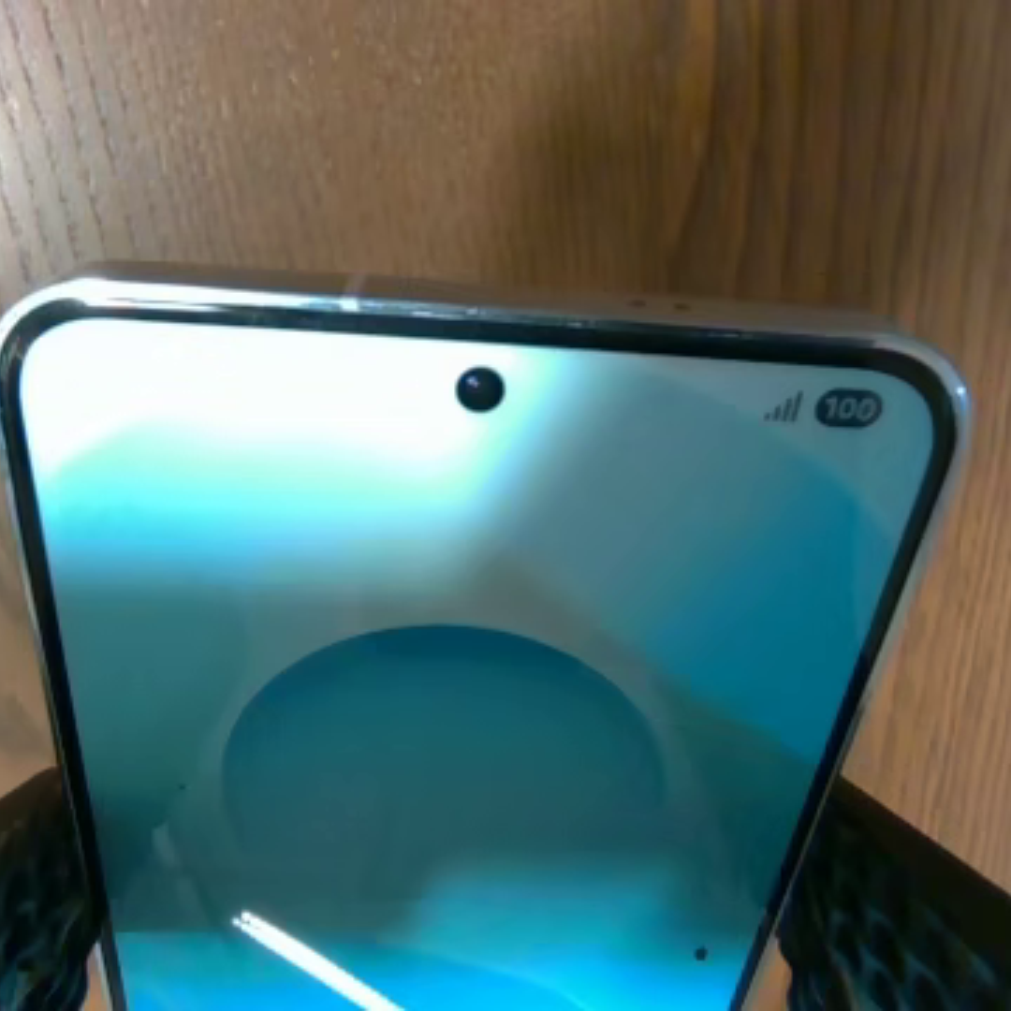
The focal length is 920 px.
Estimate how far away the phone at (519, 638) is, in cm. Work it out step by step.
True size: about 7.0 cm
Endpoints: (40, 638), (886, 638)
Size in pixels = 886 - 40 = 846 px
Distance from the camera = focal length * true size / size in pixels = 920 * 7.0 / 846 = 7.6 cm
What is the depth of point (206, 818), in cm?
8.5
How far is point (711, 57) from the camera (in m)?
0.209
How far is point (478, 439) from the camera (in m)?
0.067
